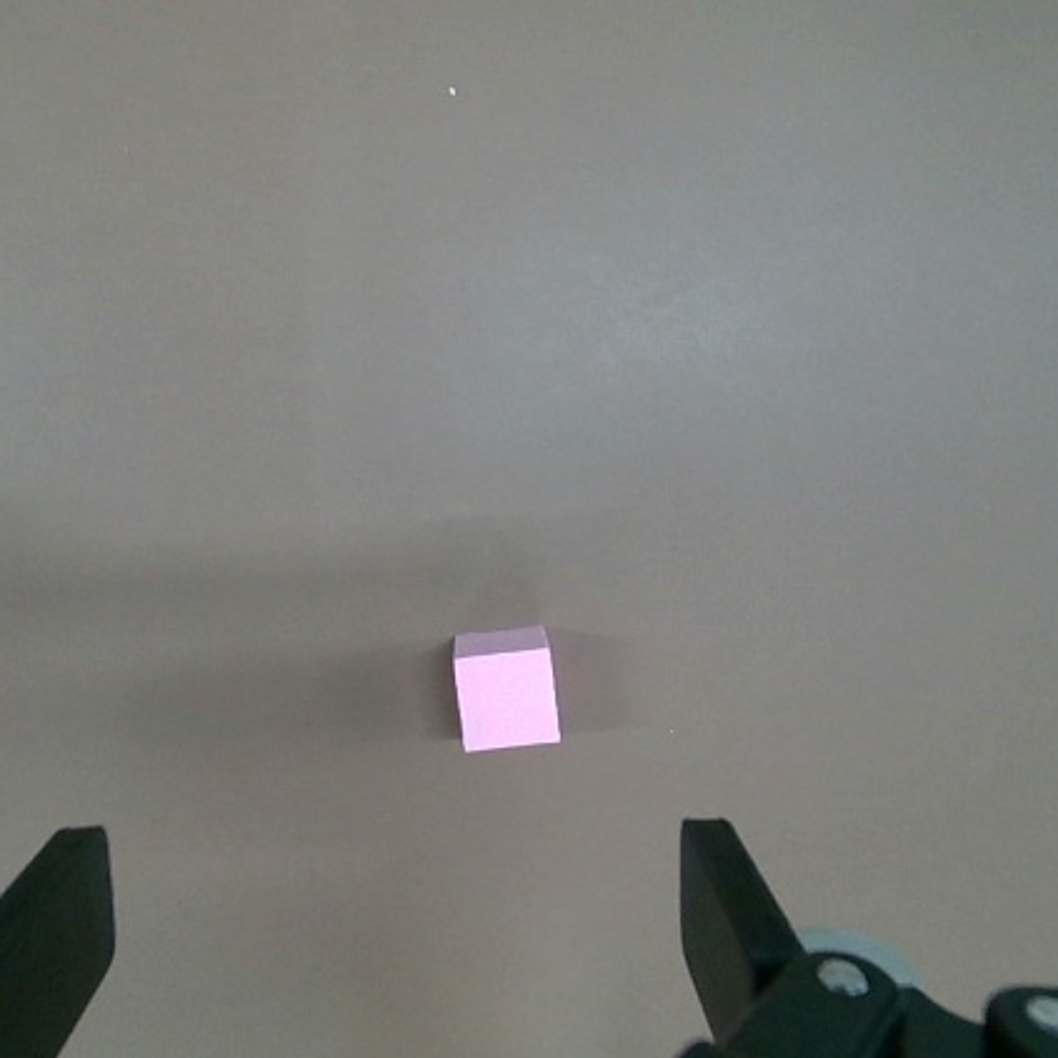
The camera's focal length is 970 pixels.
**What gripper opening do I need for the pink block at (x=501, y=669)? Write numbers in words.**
Six centimetres.

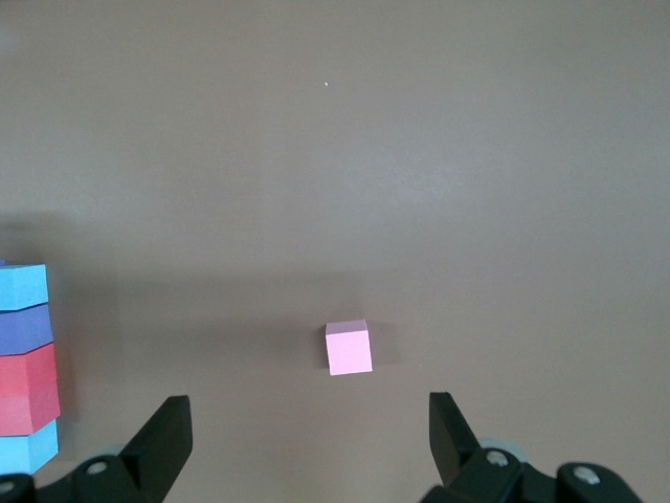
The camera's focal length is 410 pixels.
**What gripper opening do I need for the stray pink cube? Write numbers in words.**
Six centimetres.

